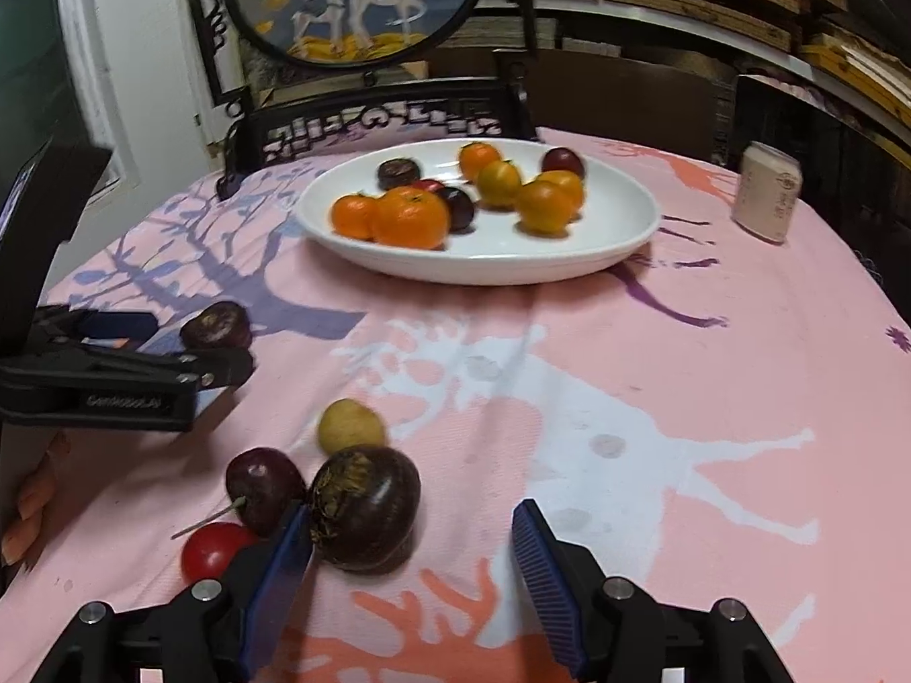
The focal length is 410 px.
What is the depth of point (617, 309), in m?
0.202
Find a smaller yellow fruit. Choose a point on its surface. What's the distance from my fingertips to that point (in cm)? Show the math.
Where the fingertips would meet: at (417, 517), depth: about 12.9 cm
Smaller yellow fruit: at (346, 424), depth: about 14.5 cm
Forward = object depth - fingertip depth = 14.5 - 12.9 = 1.6 cm
Right of the fingertips: about -2.5 cm
Down from the fingertips: about -2.9 cm
Straight-line distance = sqrt(forward^2 + right^2 + down^2) = sqrt(1.6^2 + (-2.5)^2 + (-2.9)^2) = 4.1 cm
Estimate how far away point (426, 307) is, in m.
0.216
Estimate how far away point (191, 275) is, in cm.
28.4
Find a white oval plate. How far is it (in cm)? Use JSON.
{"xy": [619, 217], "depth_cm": 25.5}
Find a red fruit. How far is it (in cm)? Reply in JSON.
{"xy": [208, 551], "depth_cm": 10.6}
